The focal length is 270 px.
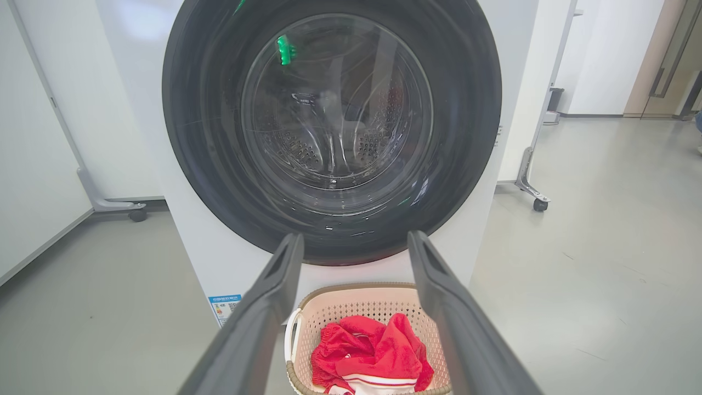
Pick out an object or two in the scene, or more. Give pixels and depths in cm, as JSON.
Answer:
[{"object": "cream basket", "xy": [351, 299], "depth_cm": 51.4}, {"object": "washing machine", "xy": [219, 263], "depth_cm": 46.6}]

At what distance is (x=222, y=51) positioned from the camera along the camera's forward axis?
31.3cm

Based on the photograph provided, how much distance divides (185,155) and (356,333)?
402 millimetres

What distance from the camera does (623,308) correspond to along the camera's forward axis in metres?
0.61

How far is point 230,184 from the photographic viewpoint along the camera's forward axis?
1.251ft

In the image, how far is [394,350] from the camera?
40.4 centimetres

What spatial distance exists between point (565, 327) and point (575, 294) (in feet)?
0.43

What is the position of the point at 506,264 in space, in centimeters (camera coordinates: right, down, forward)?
(43.8, 20.3, 75.6)

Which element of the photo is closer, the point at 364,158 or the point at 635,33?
the point at 364,158

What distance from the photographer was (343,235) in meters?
0.43

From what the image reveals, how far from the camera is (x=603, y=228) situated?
3.018 feet

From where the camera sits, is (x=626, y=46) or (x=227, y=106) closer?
(x=227, y=106)

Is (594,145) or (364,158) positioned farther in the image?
(594,145)

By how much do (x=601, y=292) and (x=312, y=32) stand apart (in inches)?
34.67

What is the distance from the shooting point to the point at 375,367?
39.4 cm

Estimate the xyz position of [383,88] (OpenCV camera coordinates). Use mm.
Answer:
(48, -156, 403)

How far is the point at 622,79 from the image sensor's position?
2541 millimetres

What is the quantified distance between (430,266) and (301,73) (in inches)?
14.38
